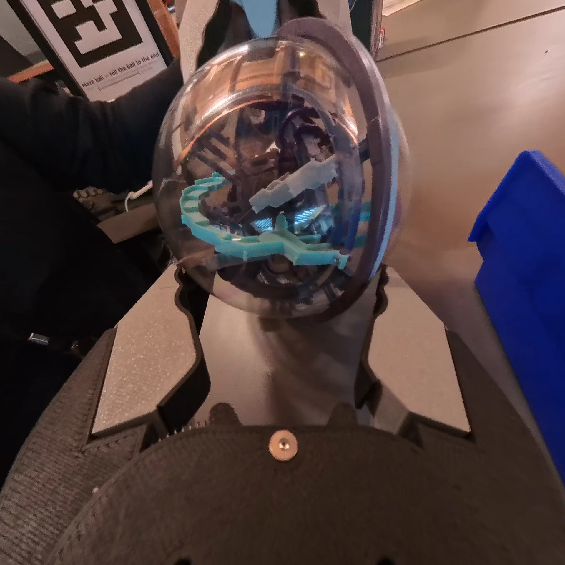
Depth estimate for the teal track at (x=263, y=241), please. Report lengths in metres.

0.103 m.

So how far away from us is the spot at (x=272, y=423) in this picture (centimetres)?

15.9 cm.

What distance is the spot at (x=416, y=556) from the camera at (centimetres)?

3.7 cm.

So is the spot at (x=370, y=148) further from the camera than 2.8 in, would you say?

Yes.

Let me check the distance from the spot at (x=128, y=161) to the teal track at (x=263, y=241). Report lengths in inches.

14.7 in.

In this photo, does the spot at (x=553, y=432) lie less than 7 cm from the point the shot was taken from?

No.

